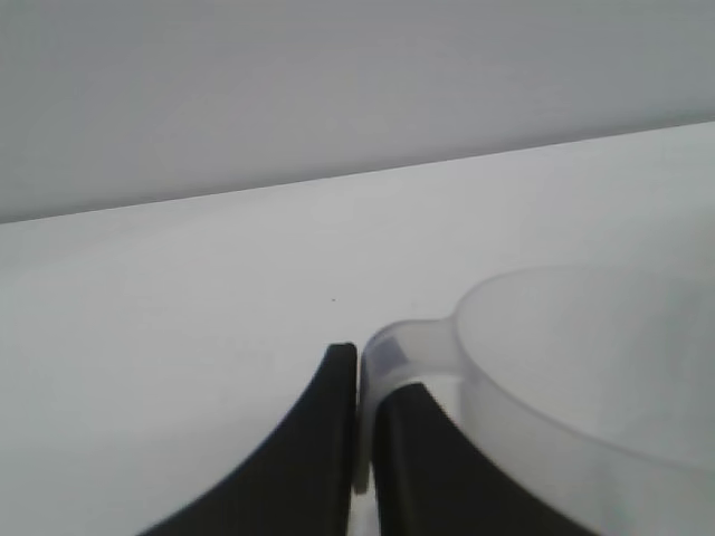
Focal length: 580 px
<question>What's farther from the viewpoint: point (417, 285) or point (297, 120)?</question>
<answer>point (297, 120)</answer>
<question>How far is point (244, 340) from where the picture was taken, in cm?</question>
<answer>24.3 cm</answer>
<question>I need the depth offset of point (422, 150) relative to point (35, 404), please. (Unit: cm)</question>
<answer>13.4 cm</answer>
<question>How much distance separates the camera from point (37, 379), in cm?</question>
<answer>23.7 cm</answer>
<question>Checking: how far is point (302, 318) from my camera right now, in cm?</question>
<answer>25.0 cm</answer>
<question>Between point (244, 340) and point (422, 150), how far is it, in cm?</question>
<answer>17.7 cm</answer>
